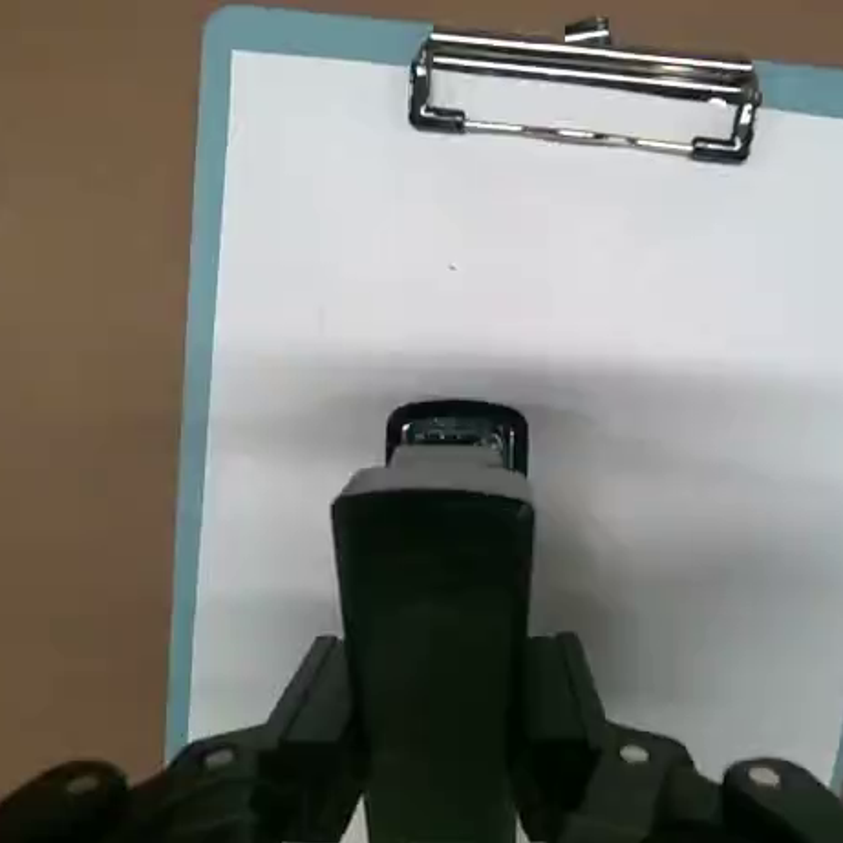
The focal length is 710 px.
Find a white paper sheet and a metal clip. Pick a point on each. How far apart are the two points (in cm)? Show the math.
White paper sheet: at (704, 333), depth ≈ 20.6 cm
Metal clip: at (584, 59), depth ≈ 19.4 cm
Difference in the image plane ≈ 8.3 cm
Depth difference = 20.6 - 19.4 = 1.2 cm
Straight-line distance = sqrt(difference in the image plane^2 + depth difference^2) = sqrt(8.3^2 + 1.2^2) = 8.4 cm
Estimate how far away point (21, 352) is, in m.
0.220
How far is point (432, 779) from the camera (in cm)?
12.5
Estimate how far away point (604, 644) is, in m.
0.222
